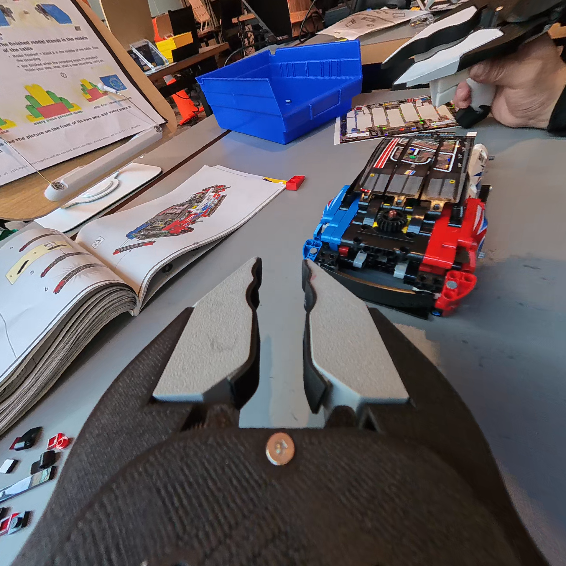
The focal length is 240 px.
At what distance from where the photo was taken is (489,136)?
12.80 inches

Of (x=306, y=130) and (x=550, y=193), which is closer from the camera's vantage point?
(x=550, y=193)

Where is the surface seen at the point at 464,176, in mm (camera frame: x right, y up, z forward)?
(132, 78, 173)

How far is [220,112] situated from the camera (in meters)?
0.55

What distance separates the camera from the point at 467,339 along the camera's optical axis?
16.6cm

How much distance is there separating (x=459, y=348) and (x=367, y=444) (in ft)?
0.50

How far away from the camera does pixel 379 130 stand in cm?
40.3

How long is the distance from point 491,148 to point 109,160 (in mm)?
533

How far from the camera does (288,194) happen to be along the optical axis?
335mm

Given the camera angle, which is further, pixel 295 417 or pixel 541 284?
pixel 541 284

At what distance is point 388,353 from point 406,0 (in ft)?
3.08

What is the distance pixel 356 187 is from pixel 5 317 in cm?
33.9

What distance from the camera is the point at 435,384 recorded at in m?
0.07

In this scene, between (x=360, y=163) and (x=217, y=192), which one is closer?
(x=360, y=163)

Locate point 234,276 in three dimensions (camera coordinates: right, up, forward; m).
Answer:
(-0.023, 0.003, 0.113)

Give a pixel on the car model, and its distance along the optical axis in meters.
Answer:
(401, 226), 0.171 meters

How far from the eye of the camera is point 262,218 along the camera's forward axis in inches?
12.19

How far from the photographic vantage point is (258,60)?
1.912 ft
